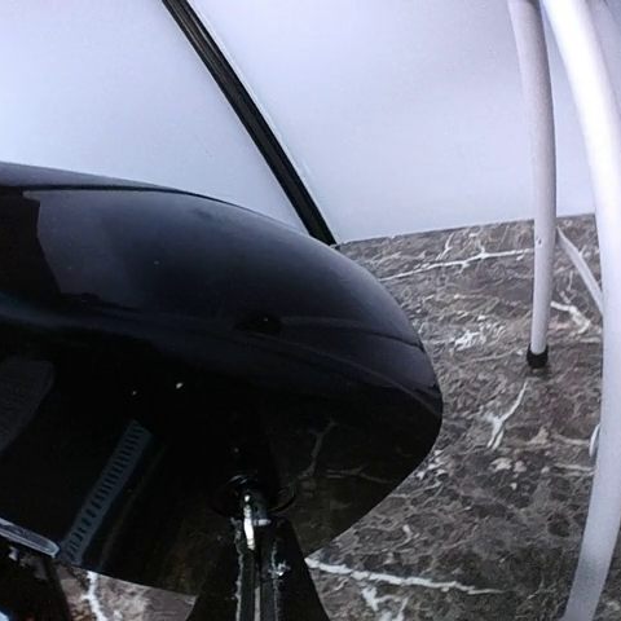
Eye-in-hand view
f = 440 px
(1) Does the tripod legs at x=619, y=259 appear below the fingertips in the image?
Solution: No.
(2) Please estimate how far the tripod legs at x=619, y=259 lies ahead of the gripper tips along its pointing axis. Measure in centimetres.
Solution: In the pointing direction, the distance still to close between the jaws and the tripod legs at x=619, y=259 is 2.7 centimeters.
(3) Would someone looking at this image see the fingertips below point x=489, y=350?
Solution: Yes.
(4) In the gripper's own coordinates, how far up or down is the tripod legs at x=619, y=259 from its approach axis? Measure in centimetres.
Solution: The gripper's vertical error to the tripod legs at x=619, y=259, expressed in its own frame, is 6.0 centimeters up.
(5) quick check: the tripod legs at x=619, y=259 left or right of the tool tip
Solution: With the gripper as reference, the tripod legs at x=619, y=259 sit to the right.
